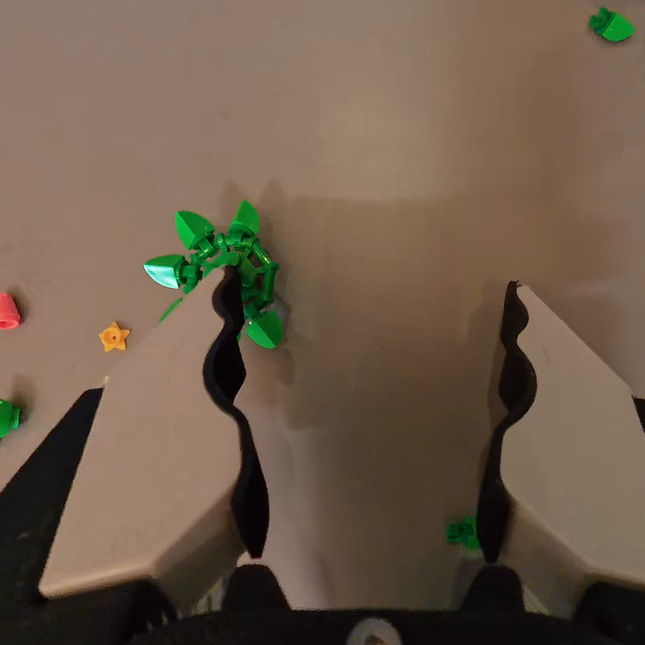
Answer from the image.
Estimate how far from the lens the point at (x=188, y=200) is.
The camera is 7.1 in from the point at (x=188, y=200).
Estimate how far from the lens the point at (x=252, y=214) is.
The camera is 6.1 in from the point at (x=252, y=214).
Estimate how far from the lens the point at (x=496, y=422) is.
The camera is 6.0 in from the point at (x=496, y=422).
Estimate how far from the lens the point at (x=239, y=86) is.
The camera is 7.3 in from the point at (x=239, y=86).
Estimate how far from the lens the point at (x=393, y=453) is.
The camera is 6.1 in from the point at (x=393, y=453).
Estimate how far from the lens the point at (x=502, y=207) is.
The camera is 6.4 in from the point at (x=502, y=207).
